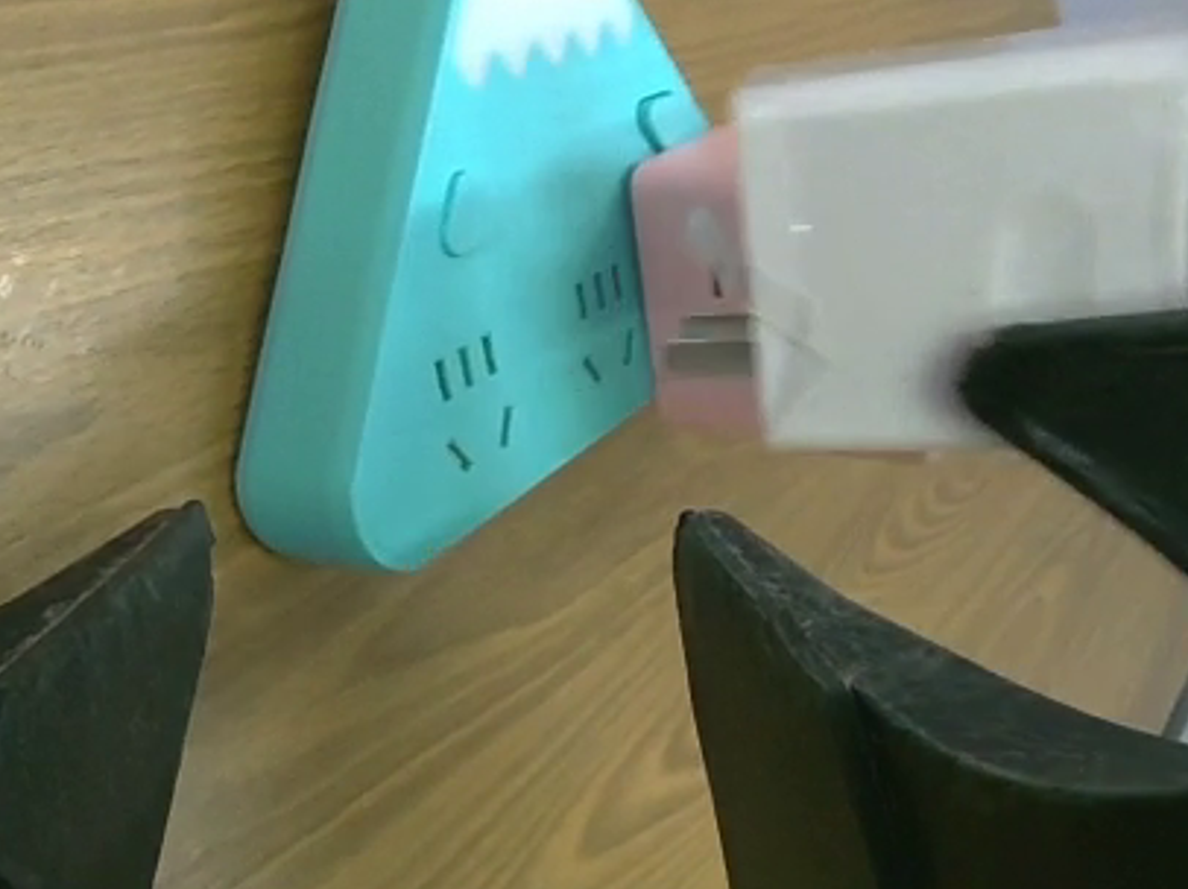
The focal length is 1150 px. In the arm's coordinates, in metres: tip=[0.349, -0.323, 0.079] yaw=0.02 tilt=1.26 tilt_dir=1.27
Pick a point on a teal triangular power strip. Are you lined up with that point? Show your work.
Teal triangular power strip: at (457, 343)
Spot straight below the gripper: (185, 567)
Error right in the image ≈ 0.030 m
Error up in the image ≈ 0.038 m
Image right, in the arm's axes = (cos(yaw), sin(yaw)) = (cos(0.02), sin(0.02)) = (1.000, 0.020)
Image up, in the arm's axes = (-sin(yaw), cos(yaw)) = (-0.020, 1.000)
Move = error right · image right + error up · image up = 0.030 · (1.000, 0.020) + 0.038 · (-0.020, 1.000) = (0.029, 0.039) m
New position = tip + move = (0.349, -0.323) + (0.029, 0.039) = (0.378, -0.284) m
Distance to move = √(0.029² + 0.039²) = 0.049 m
Lined up (within 0.02 m)? 0.049 ≥ 0.02, so no
